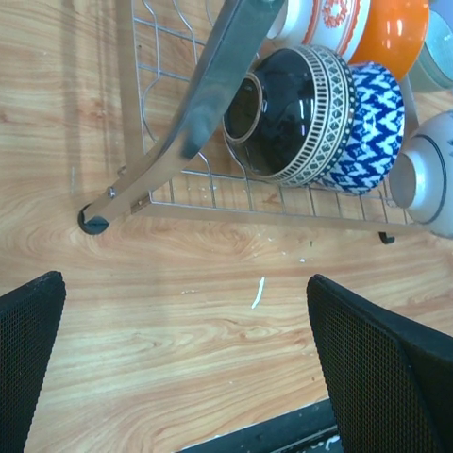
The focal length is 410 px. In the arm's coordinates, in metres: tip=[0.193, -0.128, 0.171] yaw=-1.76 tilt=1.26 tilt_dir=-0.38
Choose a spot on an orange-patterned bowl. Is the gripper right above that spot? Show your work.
Orange-patterned bowl: at (394, 37)
Spot straight below the gripper: (61, 321)
Offset right in the image ≈ 0.242 m
Offset up in the image ≈ 0.270 m
Image right, in the arm's axes = (cos(yaw), sin(yaw)) = (cos(-1.76), sin(-1.76)) = (-0.188, -0.982)
Image up, in the arm's axes = (-sin(yaw), cos(yaw)) = (0.982, -0.188)
Move = offset right · image right + offset up · image up = 0.242 · (-0.188, -0.982) + 0.270 · (0.982, -0.188) = (0.220, -0.288) m
Target = tip + move = (0.193, -0.128) + (0.220, -0.288) = (0.413, -0.416) m
Length of the move = √(0.220² + (-0.288)²) = 0.362 m
Lined up (within 0.02 m)? 0.362 ≥ 0.02, so no
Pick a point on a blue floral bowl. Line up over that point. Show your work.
Blue floral bowl: at (357, 174)
Spot straight below the gripper: (61, 321)
Offset right in the image ≈ 0.197 m
Offset up in the image ≈ 0.124 m
Image right, in the arm's axes = (cos(yaw), sin(yaw)) = (cos(-1.76), sin(-1.76)) = (-0.188, -0.982)
Image up, in the arm's axes = (-sin(yaw), cos(yaw)) = (0.982, -0.188)
Move = offset right · image right + offset up · image up = 0.197 · (-0.188, -0.982) + 0.124 · (0.982, -0.188) = (0.085, -0.217) m
Target = tip + move = (0.193, -0.128) + (0.085, -0.217) = (0.278, -0.345) m
Length of the move = √(0.085² + (-0.217)²) = 0.233 m
Lined up already (within 0.02 m)? 0.233 ≥ 0.02, so no
